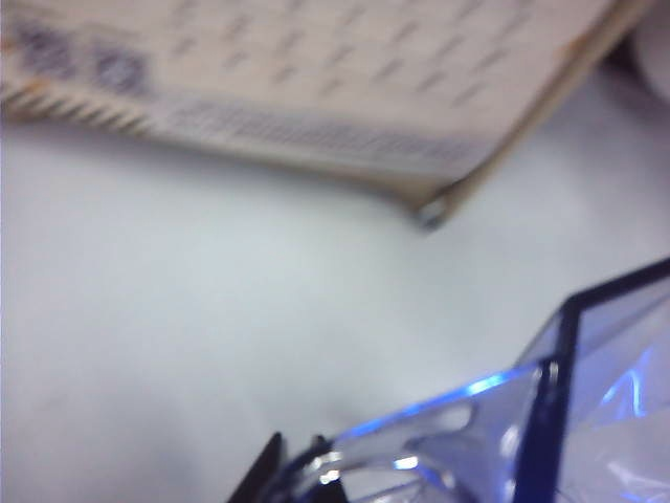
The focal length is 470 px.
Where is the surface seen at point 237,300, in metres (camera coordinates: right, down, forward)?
(-0.041, 0.018, 0.180)

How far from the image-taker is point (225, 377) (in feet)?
0.553

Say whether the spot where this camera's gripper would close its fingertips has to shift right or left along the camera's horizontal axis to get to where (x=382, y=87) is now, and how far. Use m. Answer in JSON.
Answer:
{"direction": "right", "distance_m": 0.021}

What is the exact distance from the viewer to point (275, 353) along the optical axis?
176mm

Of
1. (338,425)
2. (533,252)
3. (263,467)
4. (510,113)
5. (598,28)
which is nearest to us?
(263,467)

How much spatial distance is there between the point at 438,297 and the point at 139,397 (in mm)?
121

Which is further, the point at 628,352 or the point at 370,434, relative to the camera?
the point at 628,352

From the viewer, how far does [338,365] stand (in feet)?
0.593

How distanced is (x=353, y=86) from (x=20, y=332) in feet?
0.440

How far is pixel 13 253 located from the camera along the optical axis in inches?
6.55

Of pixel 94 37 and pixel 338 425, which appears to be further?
pixel 338 425

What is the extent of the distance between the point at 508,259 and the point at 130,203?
164 mm

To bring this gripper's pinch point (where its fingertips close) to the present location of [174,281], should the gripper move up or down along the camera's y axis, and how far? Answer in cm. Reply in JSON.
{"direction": "up", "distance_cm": 2.7}

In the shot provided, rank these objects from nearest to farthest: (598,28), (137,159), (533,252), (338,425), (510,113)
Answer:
(598,28)
(510,113)
(338,425)
(137,159)
(533,252)

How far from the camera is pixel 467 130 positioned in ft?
0.506

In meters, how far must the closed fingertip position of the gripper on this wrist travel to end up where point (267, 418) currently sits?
0.077

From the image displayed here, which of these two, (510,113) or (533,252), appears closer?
(510,113)

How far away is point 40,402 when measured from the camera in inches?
5.95

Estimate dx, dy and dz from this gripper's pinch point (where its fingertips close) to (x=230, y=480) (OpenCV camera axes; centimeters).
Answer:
(-2.8, 3.7, 6.2)

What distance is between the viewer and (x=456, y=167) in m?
0.172

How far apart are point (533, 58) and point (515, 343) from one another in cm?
12.0

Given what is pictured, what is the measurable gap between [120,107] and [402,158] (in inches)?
3.79

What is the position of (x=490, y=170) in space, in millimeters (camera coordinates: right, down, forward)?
(53, -30, 172)

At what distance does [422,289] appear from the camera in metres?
0.203

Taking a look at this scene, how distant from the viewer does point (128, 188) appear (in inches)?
7.34

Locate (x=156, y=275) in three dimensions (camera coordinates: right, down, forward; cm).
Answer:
(-6.9, 0.8, 17.6)

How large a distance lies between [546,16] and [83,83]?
5.38 inches
